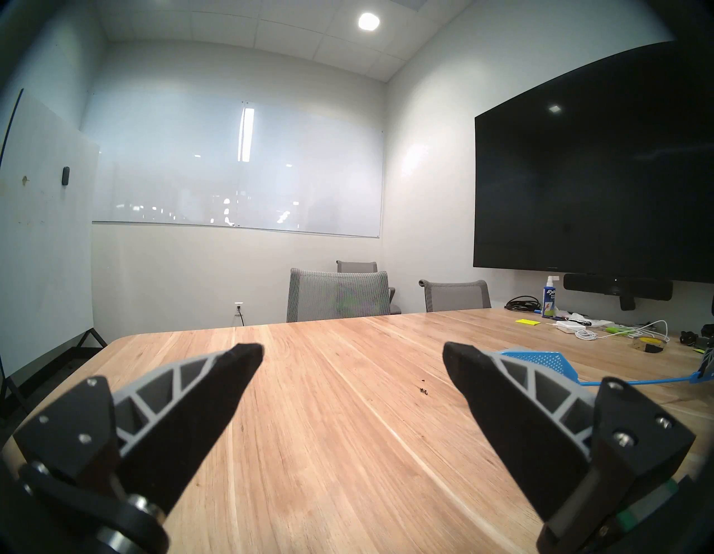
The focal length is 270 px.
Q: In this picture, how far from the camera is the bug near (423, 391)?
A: 0.46 m or so.
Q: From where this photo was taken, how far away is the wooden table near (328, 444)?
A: That's 0.31 m.
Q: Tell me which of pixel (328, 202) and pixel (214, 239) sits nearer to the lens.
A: Closer: pixel (214, 239)
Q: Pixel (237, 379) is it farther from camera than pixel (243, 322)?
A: No.
